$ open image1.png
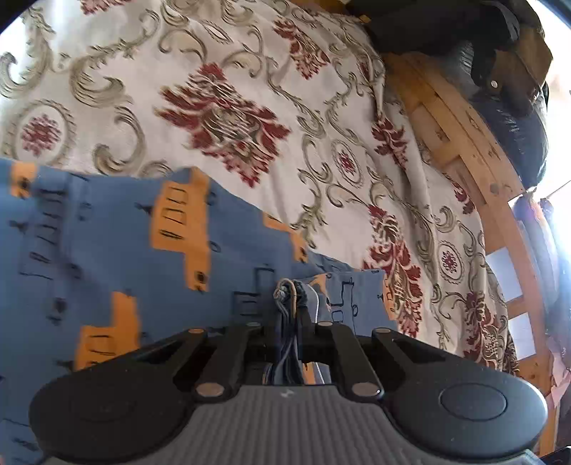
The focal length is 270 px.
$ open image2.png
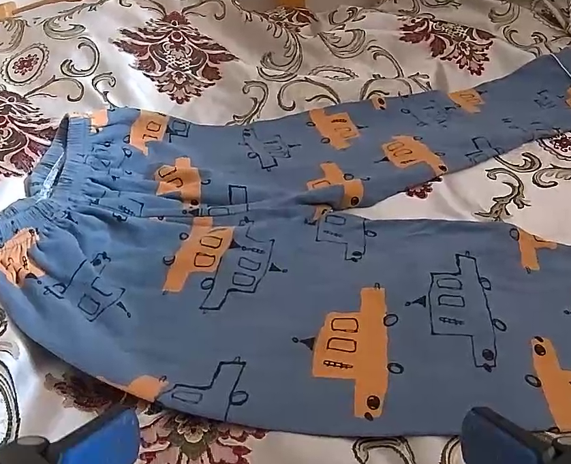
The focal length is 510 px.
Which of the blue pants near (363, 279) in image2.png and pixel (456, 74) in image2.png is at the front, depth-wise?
the blue pants near (363, 279) in image2.png

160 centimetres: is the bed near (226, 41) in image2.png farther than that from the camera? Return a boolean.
false

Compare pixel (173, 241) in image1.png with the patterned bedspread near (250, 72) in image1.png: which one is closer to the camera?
pixel (173, 241) in image1.png

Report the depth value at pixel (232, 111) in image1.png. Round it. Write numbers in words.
twenty-eight centimetres

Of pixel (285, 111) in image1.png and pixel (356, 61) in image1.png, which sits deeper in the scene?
pixel (356, 61) in image1.png

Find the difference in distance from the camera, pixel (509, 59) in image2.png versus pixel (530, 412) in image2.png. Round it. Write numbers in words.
forty-one centimetres

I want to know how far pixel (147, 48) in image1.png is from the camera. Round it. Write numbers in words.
twenty-two centimetres

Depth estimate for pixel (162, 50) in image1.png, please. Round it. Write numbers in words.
twenty-four centimetres

